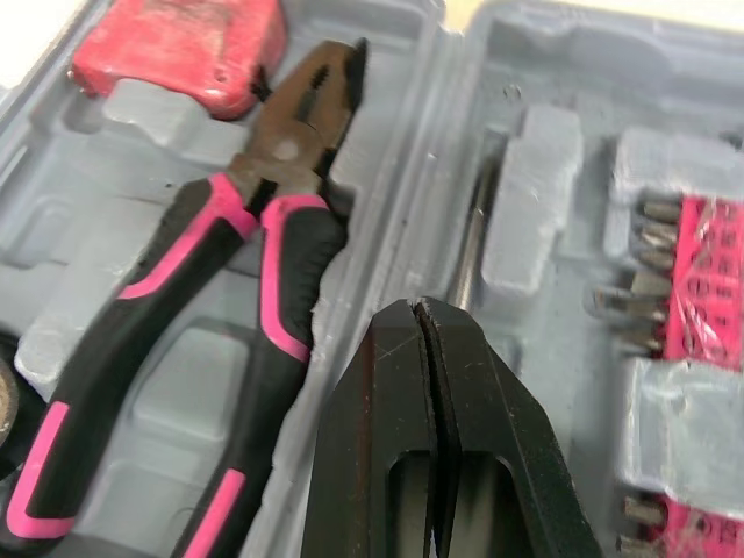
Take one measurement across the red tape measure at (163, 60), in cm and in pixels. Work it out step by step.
True span ≈ 6.5 cm
Opposite edges: (73, 60), (279, 60)
Span in pixels = 279 - 73 = 206 px
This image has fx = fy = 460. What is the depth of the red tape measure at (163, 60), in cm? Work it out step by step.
Depth = focal length × true span / span in pixels = 460 × 6.5 / 206 = 14.5 cm
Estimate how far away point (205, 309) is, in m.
0.119
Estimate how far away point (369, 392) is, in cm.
6.6
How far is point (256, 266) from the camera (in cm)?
12.7
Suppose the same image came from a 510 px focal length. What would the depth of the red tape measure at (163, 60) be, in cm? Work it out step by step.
Depth = focal length × true span / span in pixels = 510 × 6.5 / 206 = 16.1 cm
